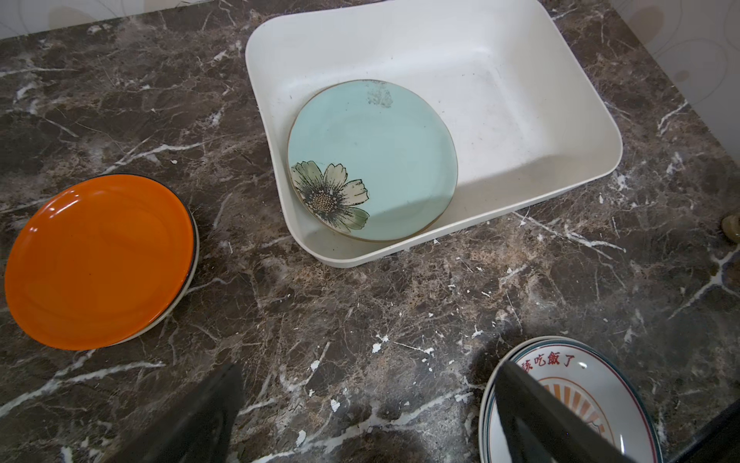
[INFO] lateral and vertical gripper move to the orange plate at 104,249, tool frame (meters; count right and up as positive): -0.252, -0.040
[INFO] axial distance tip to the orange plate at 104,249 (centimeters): 15.9
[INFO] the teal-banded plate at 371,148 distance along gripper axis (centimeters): 25.7
